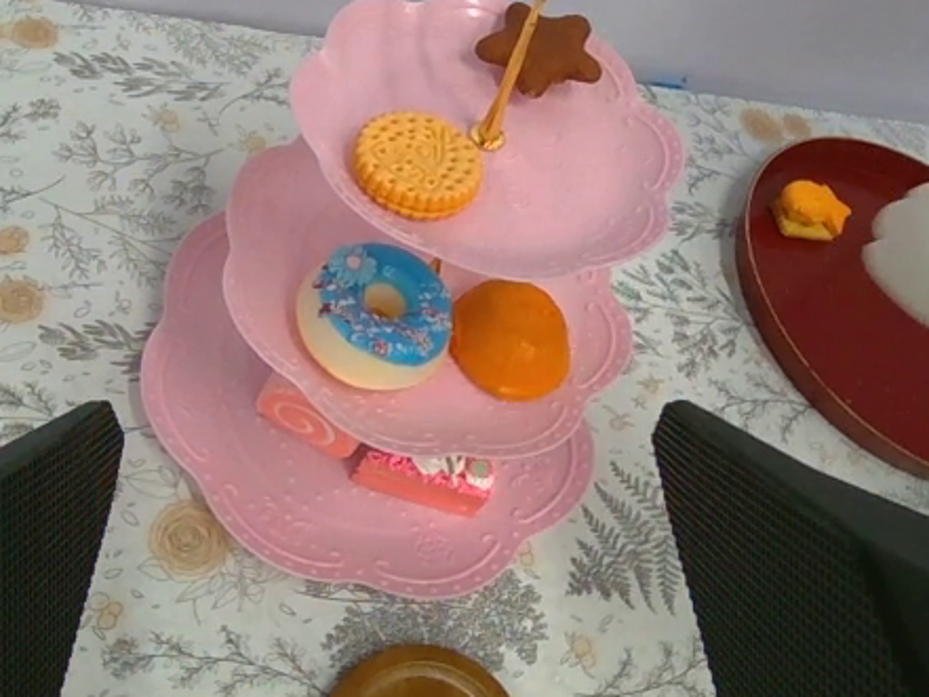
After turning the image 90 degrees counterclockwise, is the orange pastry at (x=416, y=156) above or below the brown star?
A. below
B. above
A.
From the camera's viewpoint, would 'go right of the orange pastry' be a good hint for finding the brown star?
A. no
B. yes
B.
